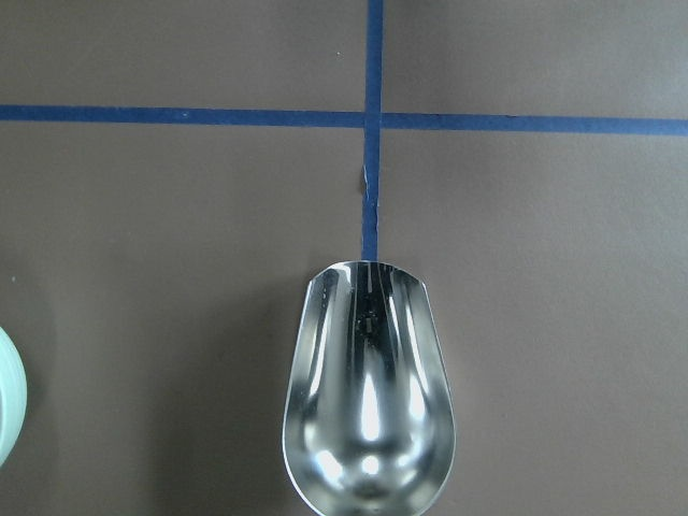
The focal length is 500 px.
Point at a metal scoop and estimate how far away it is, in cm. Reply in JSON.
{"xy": [369, 427], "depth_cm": 29.0}
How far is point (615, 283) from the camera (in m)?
0.32
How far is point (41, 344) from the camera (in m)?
0.32
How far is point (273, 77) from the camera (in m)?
0.32
